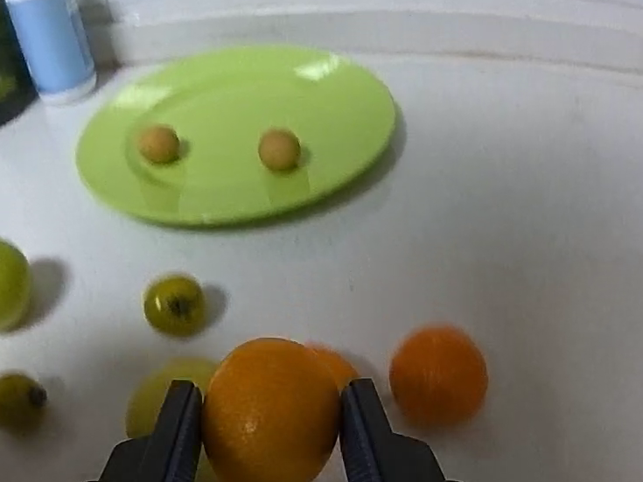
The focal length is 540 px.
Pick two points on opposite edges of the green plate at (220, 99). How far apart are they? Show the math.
Physical size ≈ 21.6 cm
Opposite edges: (76, 158), (395, 113)
Size in the image = sqrt((395 - 76)^2 + (158 - 113)^2) = 322 px
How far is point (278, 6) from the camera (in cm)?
45.0
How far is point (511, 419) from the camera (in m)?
0.203
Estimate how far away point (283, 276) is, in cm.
27.7
